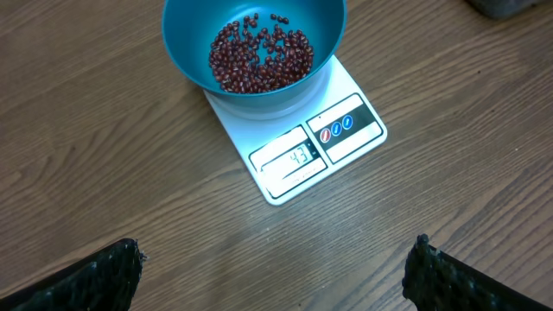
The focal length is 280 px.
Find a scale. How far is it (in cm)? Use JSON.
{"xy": [298, 141], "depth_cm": 30.6}
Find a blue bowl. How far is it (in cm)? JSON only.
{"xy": [194, 18], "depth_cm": 29.1}
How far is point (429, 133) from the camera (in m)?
0.319
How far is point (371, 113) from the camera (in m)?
0.310
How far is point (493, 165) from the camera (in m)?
0.305
